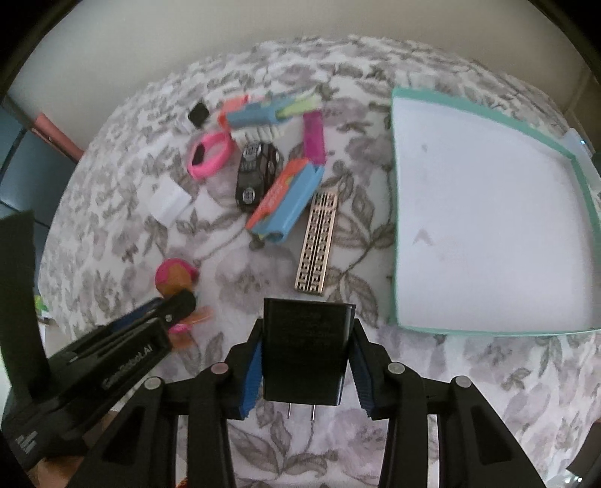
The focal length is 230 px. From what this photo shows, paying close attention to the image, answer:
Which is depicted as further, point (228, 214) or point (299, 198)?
point (228, 214)

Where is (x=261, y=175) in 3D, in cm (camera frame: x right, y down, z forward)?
(-3.7, -7.6, 18.4)

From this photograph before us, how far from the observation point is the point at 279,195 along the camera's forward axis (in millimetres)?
168

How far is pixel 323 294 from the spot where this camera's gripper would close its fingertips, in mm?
44

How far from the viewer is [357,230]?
177 millimetres

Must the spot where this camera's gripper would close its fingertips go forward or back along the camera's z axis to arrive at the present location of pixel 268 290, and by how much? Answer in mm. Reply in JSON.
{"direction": "forward", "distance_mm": 49}

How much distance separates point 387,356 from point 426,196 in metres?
0.145

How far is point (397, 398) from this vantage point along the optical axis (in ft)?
0.203

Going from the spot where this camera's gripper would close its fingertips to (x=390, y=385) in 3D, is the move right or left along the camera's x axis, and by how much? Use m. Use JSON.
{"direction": "right", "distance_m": 0.029}

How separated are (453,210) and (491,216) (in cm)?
4.2

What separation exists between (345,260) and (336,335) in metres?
0.084

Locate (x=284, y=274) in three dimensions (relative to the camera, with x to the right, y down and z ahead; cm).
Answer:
(-1.6, 0.7, 18.0)

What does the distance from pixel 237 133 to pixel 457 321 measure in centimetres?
25.6

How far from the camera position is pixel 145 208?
0.779ft

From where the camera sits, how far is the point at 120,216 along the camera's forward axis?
249 millimetres

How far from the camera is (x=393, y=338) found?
15.1cm

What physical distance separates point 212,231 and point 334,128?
16.2 centimetres

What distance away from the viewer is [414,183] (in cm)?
17.5

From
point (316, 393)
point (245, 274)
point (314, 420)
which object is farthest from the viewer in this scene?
point (245, 274)

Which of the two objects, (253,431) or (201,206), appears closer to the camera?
(253,431)

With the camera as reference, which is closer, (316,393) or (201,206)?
(316,393)

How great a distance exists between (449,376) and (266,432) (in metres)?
0.148

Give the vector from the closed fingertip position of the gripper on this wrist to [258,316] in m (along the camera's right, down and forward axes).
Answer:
(-0.037, 0.004, 0.045)

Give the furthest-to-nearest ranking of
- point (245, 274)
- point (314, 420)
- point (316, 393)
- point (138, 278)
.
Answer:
point (138, 278) > point (245, 274) > point (314, 420) > point (316, 393)

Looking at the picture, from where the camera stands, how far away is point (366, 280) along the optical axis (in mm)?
166

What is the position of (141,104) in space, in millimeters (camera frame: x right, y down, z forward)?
(-425, -416, 373)

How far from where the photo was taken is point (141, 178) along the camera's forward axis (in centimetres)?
25.9
